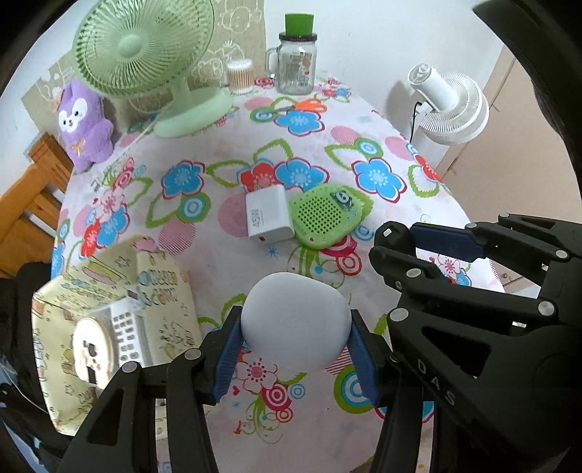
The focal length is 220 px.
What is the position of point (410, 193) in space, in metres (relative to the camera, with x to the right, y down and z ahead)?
(0.172, -0.090, 0.286)

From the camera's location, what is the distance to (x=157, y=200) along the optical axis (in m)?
0.275

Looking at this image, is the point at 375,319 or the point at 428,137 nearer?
the point at 375,319

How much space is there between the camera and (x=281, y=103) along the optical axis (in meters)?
0.368

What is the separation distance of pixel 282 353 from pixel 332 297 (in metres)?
0.036

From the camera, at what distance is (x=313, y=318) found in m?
0.102

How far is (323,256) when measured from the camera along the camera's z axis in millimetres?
245

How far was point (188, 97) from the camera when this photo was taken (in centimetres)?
31.8

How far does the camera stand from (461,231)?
0.100 meters

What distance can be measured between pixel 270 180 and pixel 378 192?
0.149 meters

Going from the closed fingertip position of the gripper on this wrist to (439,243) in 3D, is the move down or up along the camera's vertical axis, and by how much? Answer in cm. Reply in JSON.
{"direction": "up", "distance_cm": 4.2}

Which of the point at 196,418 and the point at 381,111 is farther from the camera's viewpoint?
the point at 381,111

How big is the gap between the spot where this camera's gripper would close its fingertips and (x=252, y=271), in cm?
11.8

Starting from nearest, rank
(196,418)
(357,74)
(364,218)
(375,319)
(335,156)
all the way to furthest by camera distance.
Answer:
(196,418), (375,319), (364,218), (335,156), (357,74)

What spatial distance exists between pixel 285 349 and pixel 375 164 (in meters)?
0.303

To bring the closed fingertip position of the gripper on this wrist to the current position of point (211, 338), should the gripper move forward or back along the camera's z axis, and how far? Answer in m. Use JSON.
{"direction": "back", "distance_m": 0.043}

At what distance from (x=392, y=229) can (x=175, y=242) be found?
0.782ft

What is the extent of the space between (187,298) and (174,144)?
28.9 centimetres

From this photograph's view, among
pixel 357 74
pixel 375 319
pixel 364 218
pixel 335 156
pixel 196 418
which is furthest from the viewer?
pixel 357 74

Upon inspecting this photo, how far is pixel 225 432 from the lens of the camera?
0.170 meters

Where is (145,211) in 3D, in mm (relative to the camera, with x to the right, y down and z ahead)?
(-213, -62, 268)

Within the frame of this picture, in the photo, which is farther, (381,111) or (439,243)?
(381,111)

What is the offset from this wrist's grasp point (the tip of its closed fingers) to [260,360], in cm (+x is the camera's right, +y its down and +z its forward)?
(-3.2, 7.0, 7.3)

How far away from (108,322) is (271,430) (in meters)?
0.212

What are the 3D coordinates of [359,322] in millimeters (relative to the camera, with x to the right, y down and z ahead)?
(32, 33, 102)

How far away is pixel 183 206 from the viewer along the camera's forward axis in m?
0.270

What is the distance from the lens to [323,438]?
17.0 centimetres
